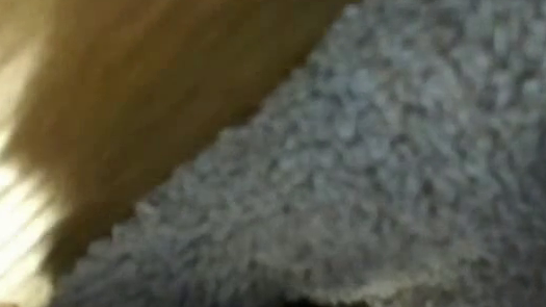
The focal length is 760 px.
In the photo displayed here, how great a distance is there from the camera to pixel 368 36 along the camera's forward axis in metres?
0.097

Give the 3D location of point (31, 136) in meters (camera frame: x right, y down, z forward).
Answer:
(-0.032, -0.002, 0.109)

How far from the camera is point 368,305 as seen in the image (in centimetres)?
12.7

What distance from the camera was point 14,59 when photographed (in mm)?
101

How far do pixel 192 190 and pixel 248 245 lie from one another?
0.012 m

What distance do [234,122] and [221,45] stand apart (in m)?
0.013

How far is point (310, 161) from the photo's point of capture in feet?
0.349

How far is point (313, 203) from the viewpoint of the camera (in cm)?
11.0

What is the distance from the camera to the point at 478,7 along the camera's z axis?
0.091 meters

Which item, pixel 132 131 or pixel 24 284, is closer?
pixel 132 131

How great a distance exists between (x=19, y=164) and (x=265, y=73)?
3.8 centimetres

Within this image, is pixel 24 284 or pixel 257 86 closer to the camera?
pixel 257 86

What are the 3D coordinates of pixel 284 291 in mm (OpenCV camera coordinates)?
(2, 22, 123)

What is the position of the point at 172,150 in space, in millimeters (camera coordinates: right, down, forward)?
(-14, 0, 111)

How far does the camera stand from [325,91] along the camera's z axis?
0.102 metres

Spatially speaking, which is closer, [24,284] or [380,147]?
[380,147]

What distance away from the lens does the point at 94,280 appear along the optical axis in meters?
0.123

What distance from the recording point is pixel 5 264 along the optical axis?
0.126 metres

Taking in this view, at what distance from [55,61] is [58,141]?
13 mm
